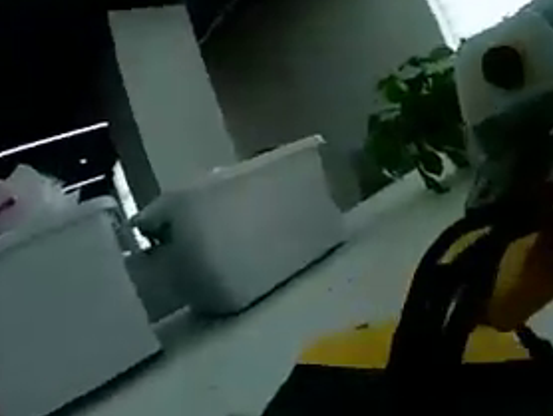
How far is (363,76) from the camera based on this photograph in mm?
2962

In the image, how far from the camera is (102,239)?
0.652 metres

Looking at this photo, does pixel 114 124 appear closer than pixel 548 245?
No

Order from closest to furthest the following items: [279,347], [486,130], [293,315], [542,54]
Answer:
[542,54], [486,130], [279,347], [293,315]

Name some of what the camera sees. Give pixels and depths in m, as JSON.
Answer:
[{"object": "plant", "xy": [408, 138], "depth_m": 0.932}]

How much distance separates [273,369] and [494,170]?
0.335 meters

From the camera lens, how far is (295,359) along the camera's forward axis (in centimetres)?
44.3

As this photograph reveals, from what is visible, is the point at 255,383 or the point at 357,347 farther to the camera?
the point at 255,383

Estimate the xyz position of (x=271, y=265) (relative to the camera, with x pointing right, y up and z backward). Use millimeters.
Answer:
(-13, -107, -786)

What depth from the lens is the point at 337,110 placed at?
3.270 m

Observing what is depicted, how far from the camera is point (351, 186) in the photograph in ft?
11.338

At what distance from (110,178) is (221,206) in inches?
200.66

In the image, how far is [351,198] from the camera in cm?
350.5

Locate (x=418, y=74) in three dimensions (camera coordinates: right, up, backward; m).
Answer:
(0.338, 0.321, -0.937)

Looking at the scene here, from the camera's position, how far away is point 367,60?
9.434 feet

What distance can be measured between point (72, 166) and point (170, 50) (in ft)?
9.642

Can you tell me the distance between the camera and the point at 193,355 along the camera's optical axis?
2.035ft

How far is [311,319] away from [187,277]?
33.2cm
